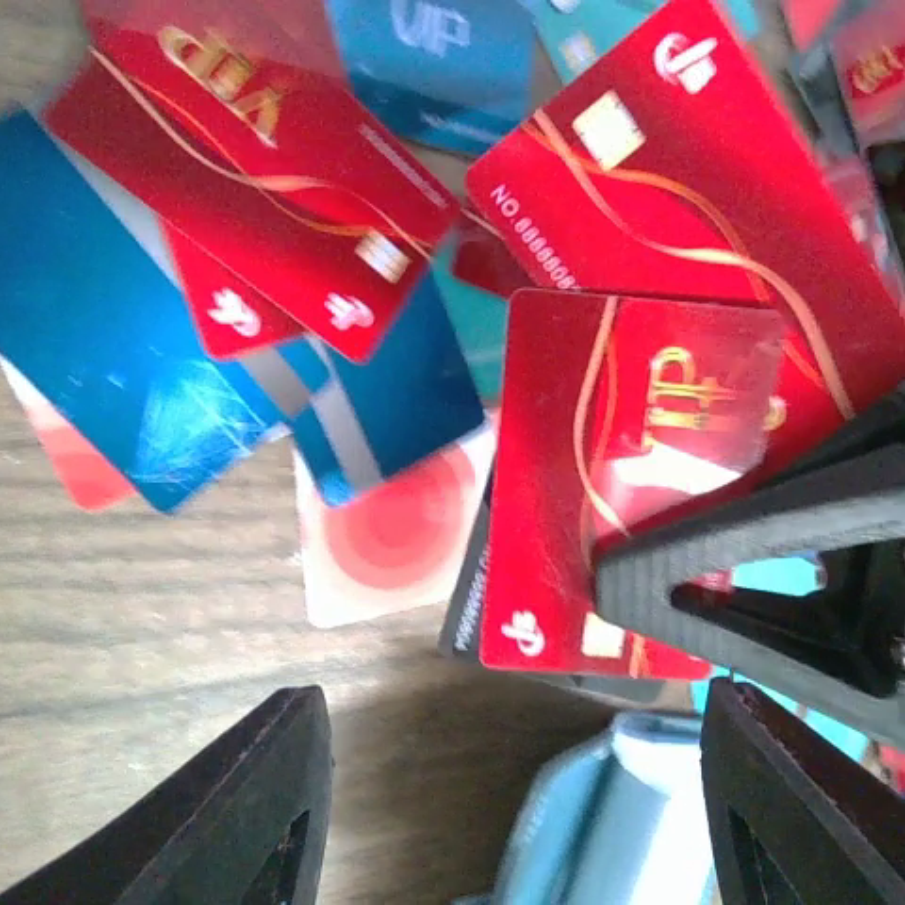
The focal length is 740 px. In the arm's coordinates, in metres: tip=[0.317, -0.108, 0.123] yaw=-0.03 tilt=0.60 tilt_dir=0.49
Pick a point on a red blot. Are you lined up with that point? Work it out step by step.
Red blot: pixel (391, 545)
Spot straight below the gripper: (289, 537)
Offset right in the image ≈ 0.028 m
Offset up in the image ≈ -0.006 m
Image right, in the arm's axes = (cos(yaw), sin(yaw)) = (cos(-0.03), sin(-0.03)) = (1.000, -0.030)
Image up, in the arm's axes = (-sin(yaw), cos(yaw)) = (0.030, 1.000)
Move = offset right × image right + offset up × image up = 0.028 × (1.000, -0.030) + (-0.006) × (0.030, 1.000) = (0.028, -0.007) m
Goal = tip + move = (0.317, -0.108) + (0.028, -0.007) = (0.345, -0.115) m
Length of the move = √(0.028² + (-0.007)²) = 0.029 m
Lined up (within 0.02 m)? 0.029 ≥ 0.02, so no
